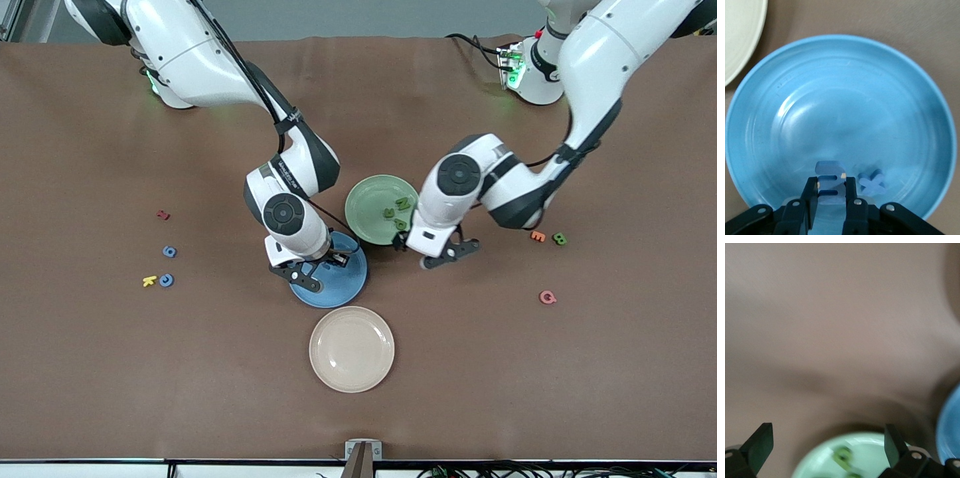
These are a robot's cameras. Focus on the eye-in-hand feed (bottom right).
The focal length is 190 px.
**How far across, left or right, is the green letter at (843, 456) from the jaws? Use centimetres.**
Best guess: 1.4 centimetres right.

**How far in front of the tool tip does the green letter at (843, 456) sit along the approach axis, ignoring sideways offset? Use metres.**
Looks like 0.092 metres.

